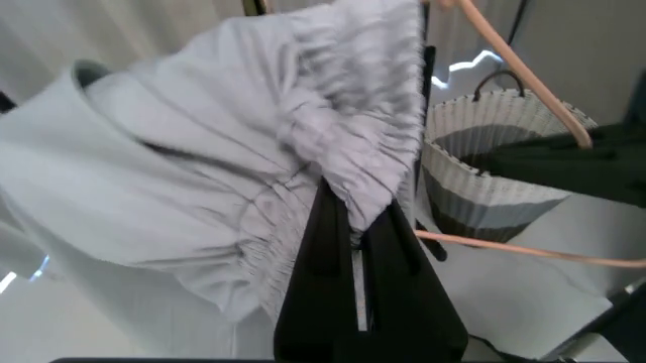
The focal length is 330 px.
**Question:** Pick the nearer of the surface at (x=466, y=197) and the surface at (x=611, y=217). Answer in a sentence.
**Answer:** For the surface at (x=466, y=197) versus the surface at (x=611, y=217), closer to the camera is the surface at (x=466, y=197).

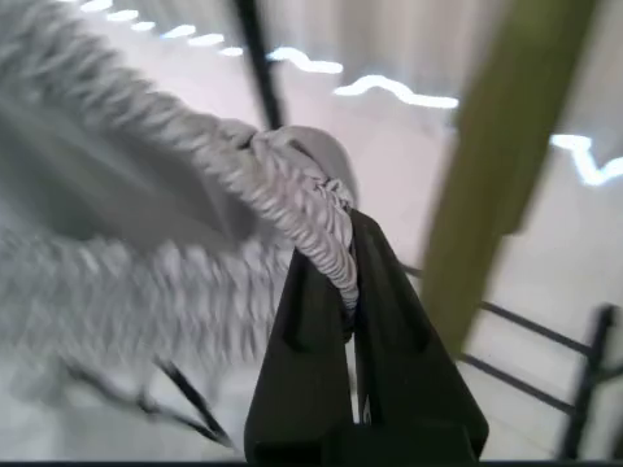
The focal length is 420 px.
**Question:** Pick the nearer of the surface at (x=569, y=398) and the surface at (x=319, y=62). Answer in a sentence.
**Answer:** For the surface at (x=569, y=398) versus the surface at (x=319, y=62), closer to the camera is the surface at (x=569, y=398).

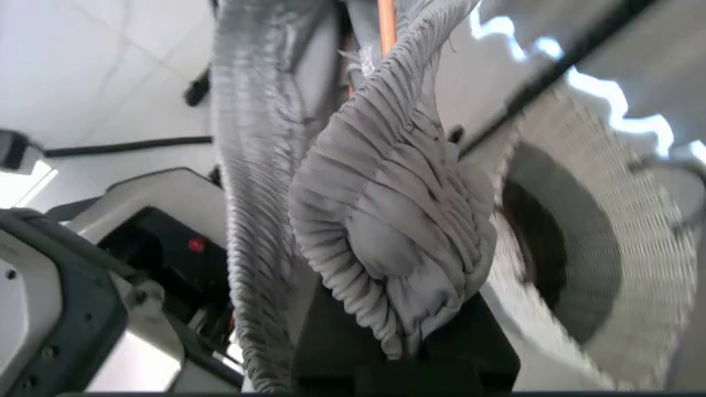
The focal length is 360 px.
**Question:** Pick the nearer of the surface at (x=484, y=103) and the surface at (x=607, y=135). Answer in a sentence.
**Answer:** For the surface at (x=484, y=103) versus the surface at (x=607, y=135), closer to the camera is the surface at (x=607, y=135).

